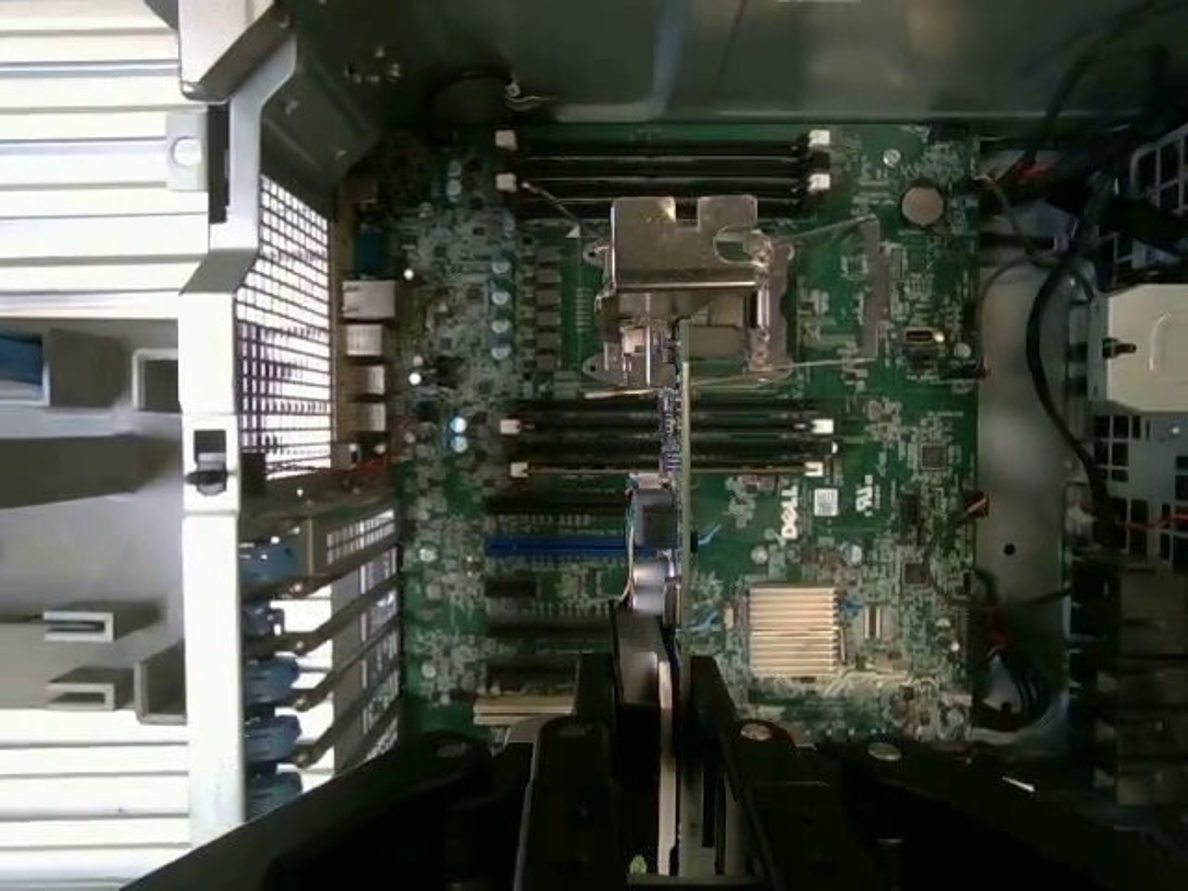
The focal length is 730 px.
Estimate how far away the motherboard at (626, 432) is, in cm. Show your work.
Physical size ≈ 28.4 cm
Opposite edges: (394, 432), (975, 432)
Apparent size = 975 − 394 = 581 px
Distance = focal length × physical size / apparent size = 730 × 28.4 / 581 = 35.7 cm
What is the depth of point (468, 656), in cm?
36.6
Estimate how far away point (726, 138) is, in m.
0.35
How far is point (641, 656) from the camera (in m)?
0.14
